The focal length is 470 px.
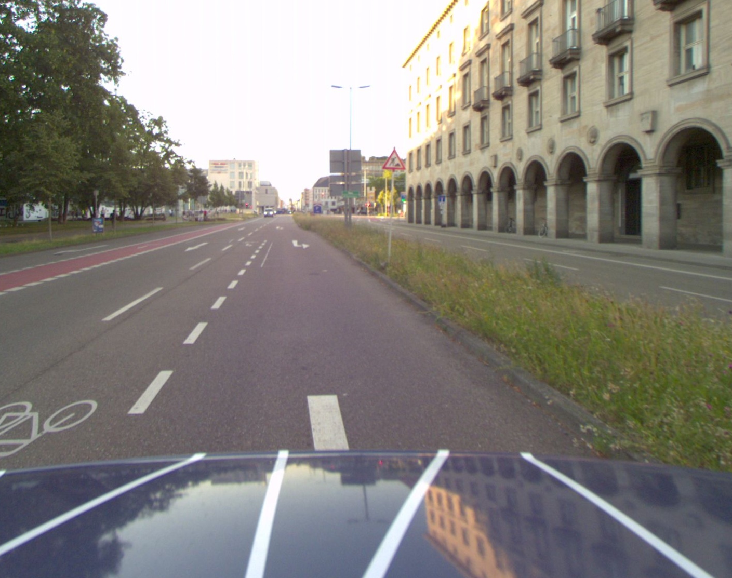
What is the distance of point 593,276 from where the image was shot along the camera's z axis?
1392 centimetres

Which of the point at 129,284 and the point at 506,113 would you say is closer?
the point at 129,284

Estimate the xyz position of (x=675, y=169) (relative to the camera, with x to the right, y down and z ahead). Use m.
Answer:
(14.08, -5.81, 24.42)

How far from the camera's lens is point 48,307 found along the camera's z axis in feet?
25.8

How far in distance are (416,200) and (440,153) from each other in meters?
9.14

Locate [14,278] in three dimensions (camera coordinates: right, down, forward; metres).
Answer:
(-9.39, -0.19, 11.27)

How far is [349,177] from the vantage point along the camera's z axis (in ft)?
94.0

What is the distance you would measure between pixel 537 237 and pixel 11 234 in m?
31.3

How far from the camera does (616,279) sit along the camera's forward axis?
13468 mm

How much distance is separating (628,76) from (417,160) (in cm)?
3350

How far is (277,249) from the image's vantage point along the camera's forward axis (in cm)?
1923

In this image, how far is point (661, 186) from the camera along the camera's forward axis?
813 inches

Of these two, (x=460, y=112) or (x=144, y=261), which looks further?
(x=460, y=112)

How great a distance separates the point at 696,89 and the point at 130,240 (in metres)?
27.1

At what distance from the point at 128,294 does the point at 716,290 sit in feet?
42.1

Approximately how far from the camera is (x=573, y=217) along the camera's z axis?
32.7 meters

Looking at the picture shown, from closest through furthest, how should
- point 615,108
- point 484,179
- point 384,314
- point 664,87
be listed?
1. point 384,314
2. point 664,87
3. point 615,108
4. point 484,179

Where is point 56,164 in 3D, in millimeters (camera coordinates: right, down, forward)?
(-15554, -6072, 20749)

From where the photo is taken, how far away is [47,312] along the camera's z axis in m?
7.51

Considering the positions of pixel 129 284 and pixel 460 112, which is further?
pixel 460 112

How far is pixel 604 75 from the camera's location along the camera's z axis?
906 inches

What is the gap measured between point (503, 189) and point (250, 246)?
2083 cm

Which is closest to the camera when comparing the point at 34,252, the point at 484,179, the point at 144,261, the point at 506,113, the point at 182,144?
the point at 144,261
